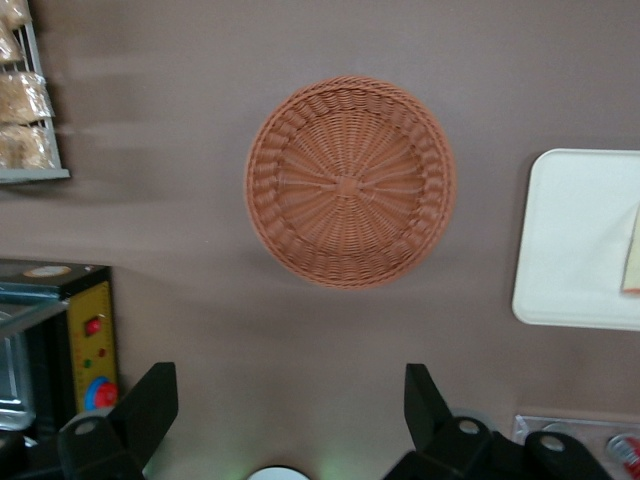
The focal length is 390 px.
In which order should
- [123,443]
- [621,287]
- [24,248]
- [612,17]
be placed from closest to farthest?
[123,443]
[612,17]
[621,287]
[24,248]

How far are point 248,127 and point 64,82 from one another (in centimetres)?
29.9

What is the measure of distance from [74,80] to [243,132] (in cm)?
27.8

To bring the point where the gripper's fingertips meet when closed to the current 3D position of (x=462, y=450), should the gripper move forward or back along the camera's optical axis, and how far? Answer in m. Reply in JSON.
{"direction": "back", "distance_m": 0.069}

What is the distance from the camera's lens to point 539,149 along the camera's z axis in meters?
0.56

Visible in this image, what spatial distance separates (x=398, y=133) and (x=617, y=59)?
0.31 meters

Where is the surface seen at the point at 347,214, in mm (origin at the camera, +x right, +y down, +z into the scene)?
(38, -47, 593)

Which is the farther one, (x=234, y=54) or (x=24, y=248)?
(x=24, y=248)

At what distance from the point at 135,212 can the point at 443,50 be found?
53.4 cm

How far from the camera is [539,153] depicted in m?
0.56

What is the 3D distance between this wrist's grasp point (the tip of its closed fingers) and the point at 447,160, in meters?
0.43

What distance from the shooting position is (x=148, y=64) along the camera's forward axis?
58.4 centimetres

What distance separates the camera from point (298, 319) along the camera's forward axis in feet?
2.12

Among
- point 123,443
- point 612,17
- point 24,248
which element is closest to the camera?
point 123,443

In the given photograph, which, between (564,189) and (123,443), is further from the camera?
(564,189)

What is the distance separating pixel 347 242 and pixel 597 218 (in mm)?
371

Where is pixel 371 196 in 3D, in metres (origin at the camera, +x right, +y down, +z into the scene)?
(0.073, -0.073, 0.584)

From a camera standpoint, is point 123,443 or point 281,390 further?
point 281,390

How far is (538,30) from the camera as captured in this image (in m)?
0.53

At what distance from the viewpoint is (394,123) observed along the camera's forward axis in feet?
1.81

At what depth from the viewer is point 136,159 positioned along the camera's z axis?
616mm

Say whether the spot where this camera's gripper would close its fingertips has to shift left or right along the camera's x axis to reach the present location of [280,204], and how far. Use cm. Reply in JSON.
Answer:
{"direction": "left", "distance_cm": 5.3}

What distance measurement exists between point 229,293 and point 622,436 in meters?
0.68

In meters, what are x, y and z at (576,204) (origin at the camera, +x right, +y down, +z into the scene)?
(0.374, -0.060, 0.568)

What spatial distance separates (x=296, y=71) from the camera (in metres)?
0.57

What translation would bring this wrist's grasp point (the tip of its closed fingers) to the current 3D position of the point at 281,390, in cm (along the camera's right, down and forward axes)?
(-6.0, 20.1, 51.3)

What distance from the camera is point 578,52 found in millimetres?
530
